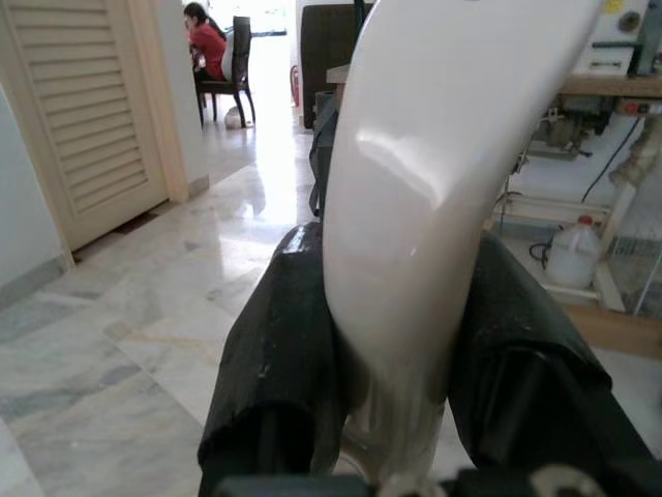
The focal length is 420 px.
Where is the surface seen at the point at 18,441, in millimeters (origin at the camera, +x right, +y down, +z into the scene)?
(-717, 456, 957)

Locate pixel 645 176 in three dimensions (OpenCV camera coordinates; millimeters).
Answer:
(946, -196, 1264)

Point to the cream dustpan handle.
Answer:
[434,208]

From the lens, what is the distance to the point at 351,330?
0.065m

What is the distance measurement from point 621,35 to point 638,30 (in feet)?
0.111

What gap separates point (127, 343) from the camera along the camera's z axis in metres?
1.234

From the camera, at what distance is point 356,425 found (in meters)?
0.072

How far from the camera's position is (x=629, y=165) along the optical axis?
50.58 inches

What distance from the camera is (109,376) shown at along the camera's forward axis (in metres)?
1.117

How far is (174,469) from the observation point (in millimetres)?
889

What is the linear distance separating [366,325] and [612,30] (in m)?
1.321

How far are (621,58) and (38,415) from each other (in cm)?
169.6

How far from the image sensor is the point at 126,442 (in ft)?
3.102

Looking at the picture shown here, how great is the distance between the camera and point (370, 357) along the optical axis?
65 millimetres

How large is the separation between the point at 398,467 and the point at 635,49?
1.340 meters

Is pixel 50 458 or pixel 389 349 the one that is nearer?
pixel 389 349

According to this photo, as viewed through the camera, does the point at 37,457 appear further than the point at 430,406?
Yes
